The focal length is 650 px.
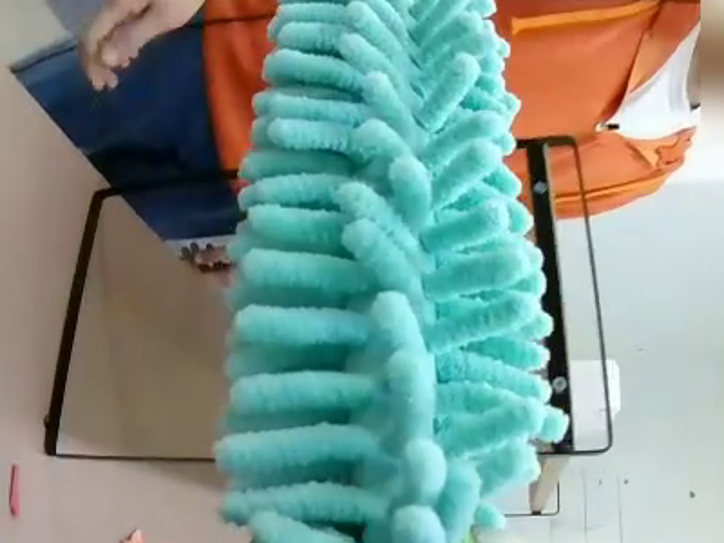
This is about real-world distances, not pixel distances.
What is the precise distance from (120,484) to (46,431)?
10.6 centimetres

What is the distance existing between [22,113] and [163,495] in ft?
1.162

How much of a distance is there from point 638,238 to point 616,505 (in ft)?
5.595

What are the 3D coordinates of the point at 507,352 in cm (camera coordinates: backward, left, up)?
(-12.4, -2.8, -1.5)

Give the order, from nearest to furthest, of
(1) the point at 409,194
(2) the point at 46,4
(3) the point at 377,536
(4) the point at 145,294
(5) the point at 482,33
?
(3) the point at 377,536 → (1) the point at 409,194 → (5) the point at 482,33 → (4) the point at 145,294 → (2) the point at 46,4

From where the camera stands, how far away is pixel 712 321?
3.539 meters

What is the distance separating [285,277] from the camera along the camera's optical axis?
11.6 cm

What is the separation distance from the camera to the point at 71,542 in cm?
41.4

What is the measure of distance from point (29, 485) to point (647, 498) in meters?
3.891

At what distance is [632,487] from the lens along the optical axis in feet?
11.795

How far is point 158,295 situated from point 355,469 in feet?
1.727

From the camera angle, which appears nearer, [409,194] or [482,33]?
[409,194]

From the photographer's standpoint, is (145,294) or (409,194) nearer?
(409,194)

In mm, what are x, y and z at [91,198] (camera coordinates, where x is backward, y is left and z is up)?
(-497, 218, 62)

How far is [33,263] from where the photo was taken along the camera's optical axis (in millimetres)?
421

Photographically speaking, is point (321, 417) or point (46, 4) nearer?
point (321, 417)

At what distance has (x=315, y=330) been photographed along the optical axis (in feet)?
0.366

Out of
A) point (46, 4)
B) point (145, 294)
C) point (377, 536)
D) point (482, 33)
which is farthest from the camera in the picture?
point (46, 4)

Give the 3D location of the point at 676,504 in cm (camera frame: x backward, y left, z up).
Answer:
(-343.6, -189.3, -136.8)

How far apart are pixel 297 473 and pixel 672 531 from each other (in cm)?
400.3

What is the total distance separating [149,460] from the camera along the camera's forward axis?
53.9 centimetres

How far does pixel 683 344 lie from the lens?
12.511 ft

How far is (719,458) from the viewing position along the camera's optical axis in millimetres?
3494
